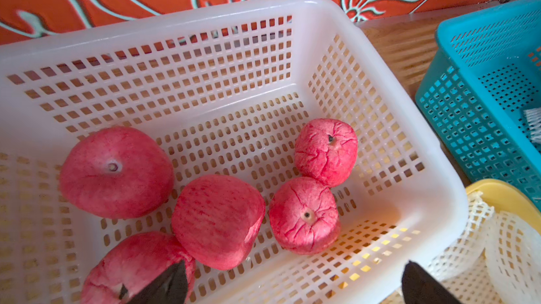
Along the camera's viewing axis, the yellow tray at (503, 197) is 239 millimetres out.
Along the camera's viewing axis, the white basket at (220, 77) is 252 millimetres out.
For the fingers to line up with the yellow tray, the hand should shift 229 millimetres to the right.
For the fingers to line up with the white basket, the hand should shift 85 millimetres to the left.
